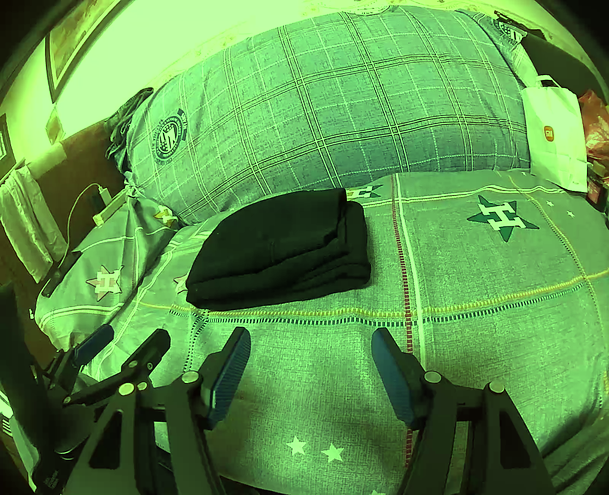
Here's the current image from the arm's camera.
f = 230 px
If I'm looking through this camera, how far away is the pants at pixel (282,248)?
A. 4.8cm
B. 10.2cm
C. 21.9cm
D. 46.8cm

C

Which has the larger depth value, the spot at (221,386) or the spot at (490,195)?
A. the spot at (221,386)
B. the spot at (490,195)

B

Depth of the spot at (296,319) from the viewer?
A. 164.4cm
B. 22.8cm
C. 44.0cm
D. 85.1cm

B

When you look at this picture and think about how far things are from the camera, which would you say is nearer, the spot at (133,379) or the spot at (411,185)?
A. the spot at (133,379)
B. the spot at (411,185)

A

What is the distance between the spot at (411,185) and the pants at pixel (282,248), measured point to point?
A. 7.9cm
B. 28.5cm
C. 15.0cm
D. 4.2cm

B

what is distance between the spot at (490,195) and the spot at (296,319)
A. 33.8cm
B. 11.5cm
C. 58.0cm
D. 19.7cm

A

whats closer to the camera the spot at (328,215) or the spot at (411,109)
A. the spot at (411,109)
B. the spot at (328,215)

B

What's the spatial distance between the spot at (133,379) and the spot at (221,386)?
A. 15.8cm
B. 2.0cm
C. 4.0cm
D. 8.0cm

D

